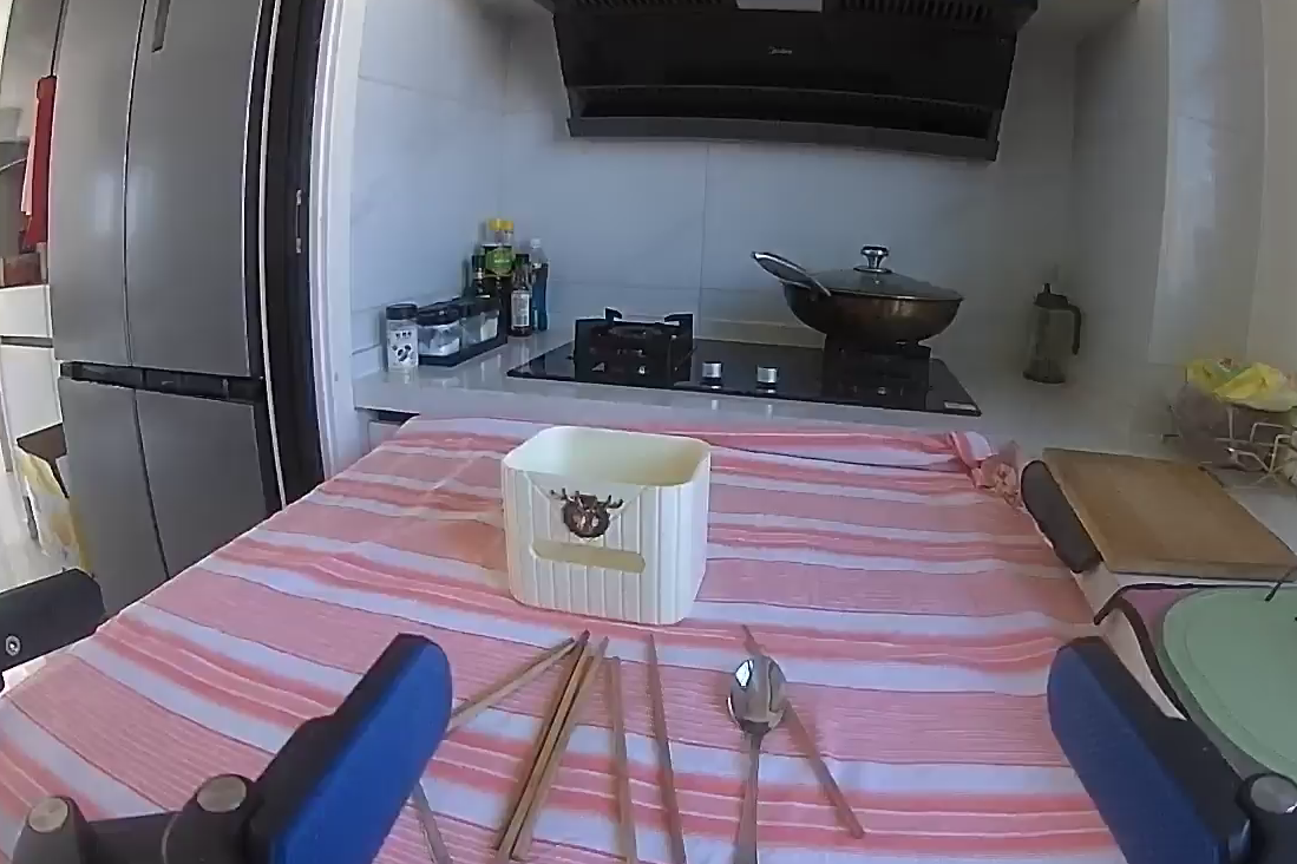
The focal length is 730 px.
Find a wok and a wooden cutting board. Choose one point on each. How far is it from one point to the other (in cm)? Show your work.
Wok: at (860, 307), depth ≈ 112.7 cm
Wooden cutting board: at (1148, 515), depth ≈ 65.0 cm
Gap in the image plane ≈ 35.7 cm
Depth gap = 112.7 − 65.0 = 47.7 cm
Distance = √(gap in the image plane² + depth gap²) = √(35.7² + 47.7²) = 59.6 cm
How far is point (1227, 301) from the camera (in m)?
0.957
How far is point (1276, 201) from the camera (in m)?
0.861
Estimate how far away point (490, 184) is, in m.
1.481
